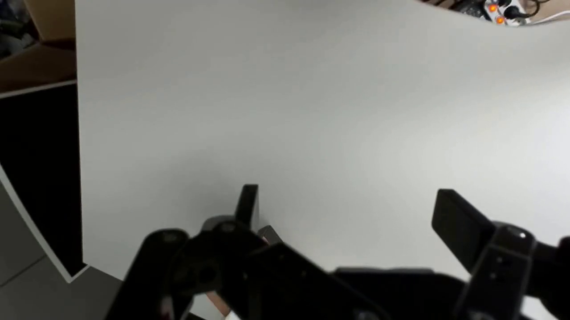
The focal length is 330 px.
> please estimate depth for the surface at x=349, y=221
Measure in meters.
0.582m.
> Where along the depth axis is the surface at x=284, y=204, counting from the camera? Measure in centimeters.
60.6cm.
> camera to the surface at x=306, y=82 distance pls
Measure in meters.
0.508m.
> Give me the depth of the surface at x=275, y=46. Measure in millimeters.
501mm.
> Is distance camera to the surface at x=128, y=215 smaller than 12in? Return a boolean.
False
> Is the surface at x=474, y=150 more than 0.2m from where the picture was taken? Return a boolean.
True
